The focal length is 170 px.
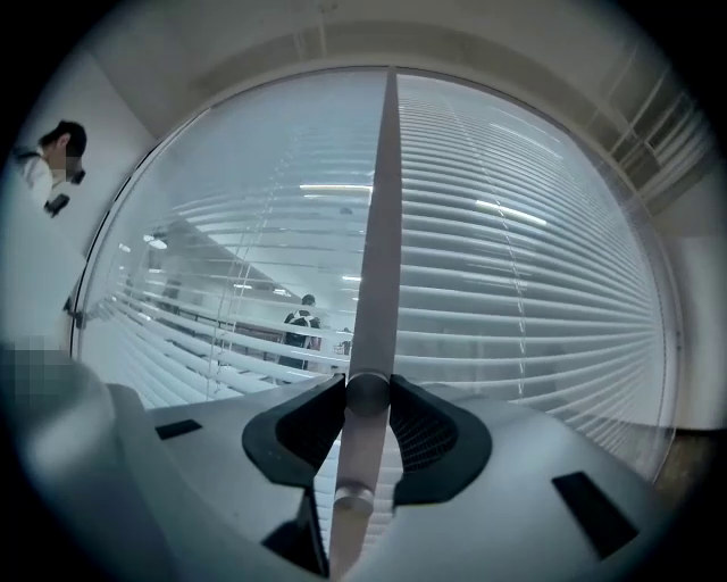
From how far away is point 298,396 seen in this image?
0.076 metres

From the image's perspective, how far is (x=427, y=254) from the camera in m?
0.151

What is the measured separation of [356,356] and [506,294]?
151mm

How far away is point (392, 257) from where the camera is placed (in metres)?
0.139

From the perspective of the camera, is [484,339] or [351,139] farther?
[351,139]

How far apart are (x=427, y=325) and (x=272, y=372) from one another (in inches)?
5.56

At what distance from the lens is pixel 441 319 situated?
13.4 centimetres

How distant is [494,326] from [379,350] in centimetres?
10.8

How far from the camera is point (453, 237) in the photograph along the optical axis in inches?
6.17

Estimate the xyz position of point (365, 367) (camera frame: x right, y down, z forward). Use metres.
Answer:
(0.001, 0.055, 0.115)

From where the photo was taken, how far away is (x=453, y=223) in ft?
0.531

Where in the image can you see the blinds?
[534, 283]

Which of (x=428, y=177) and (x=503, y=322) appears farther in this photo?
(x=428, y=177)

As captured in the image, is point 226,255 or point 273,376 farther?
point 226,255

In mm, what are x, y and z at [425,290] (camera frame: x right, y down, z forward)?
(52, 1, 140)

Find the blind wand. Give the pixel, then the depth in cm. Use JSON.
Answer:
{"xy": [520, 307], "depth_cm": 13.5}

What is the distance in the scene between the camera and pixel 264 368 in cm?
13.6

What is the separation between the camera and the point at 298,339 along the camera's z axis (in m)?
0.147

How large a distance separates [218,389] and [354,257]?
0.658ft
